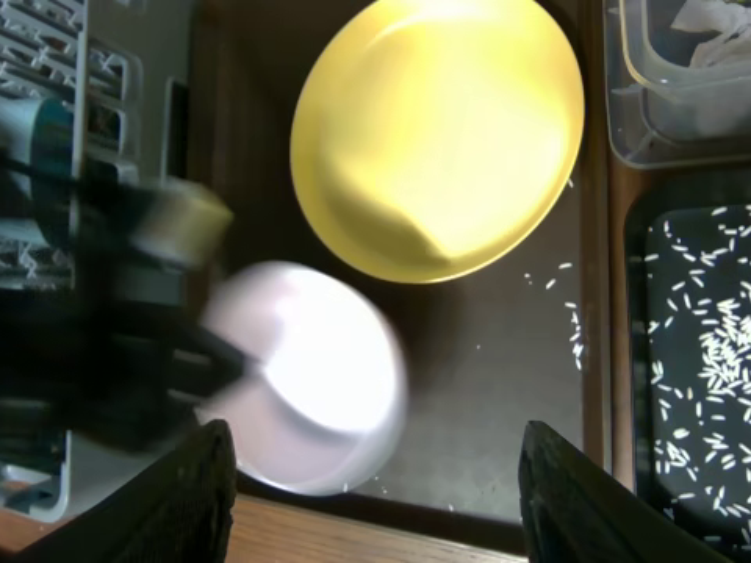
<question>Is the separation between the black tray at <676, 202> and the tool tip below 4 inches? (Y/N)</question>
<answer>N.</answer>
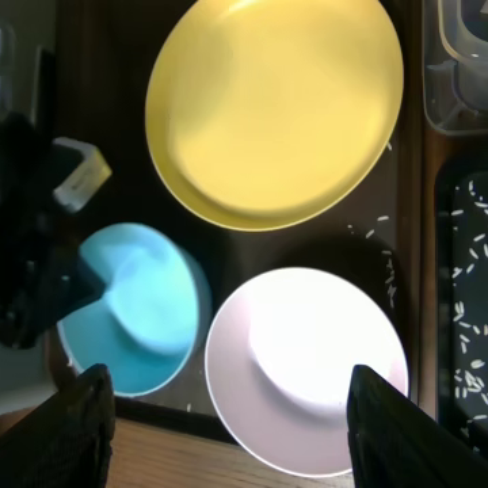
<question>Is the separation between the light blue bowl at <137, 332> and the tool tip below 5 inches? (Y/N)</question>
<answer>N.</answer>
